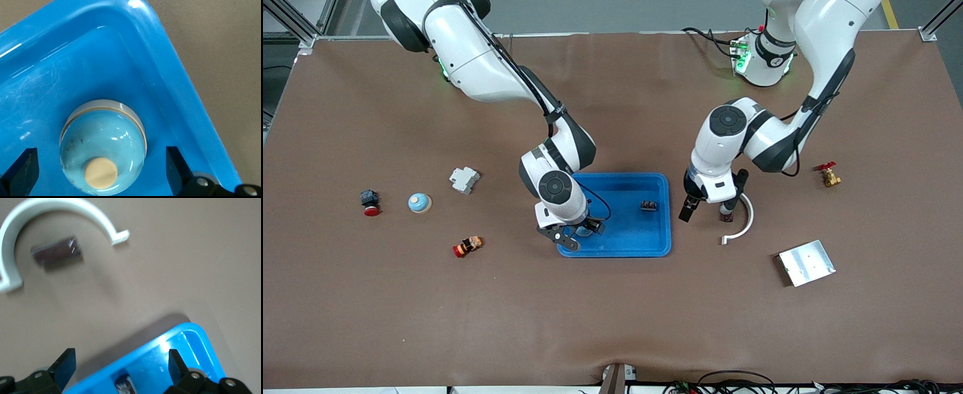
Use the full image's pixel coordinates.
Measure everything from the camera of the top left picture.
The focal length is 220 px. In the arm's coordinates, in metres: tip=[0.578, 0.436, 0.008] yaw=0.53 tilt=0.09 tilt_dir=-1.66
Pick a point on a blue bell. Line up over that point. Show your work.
Blue bell: at (103, 155)
Where the gripper would land: (101, 151)
Gap right in the image ≈ 0.005 m
Gap up in the image ≈ 0.016 m
Image right, in the arm's axes = (cos(yaw), sin(yaw)) = (cos(0.53), sin(0.53)) = (0.863, 0.506)
Image up, in the arm's axes = (-sin(yaw), cos(yaw)) = (-0.506, 0.863)
Move = gap right * image right + gap up * image up = 0.005 * (0.863, 0.506) + 0.016 * (-0.506, 0.863) = (-0.004, 0.016) m
Goal = tip + move = (0.578, 0.436) + (-0.004, 0.016) = (0.574, 0.452) m
Distance to move = sqrt((-0.004)^2 + 0.016^2) = 0.016 m
Lined up before moving (within 0.02 m)? 0.016 < 0.02, so yes
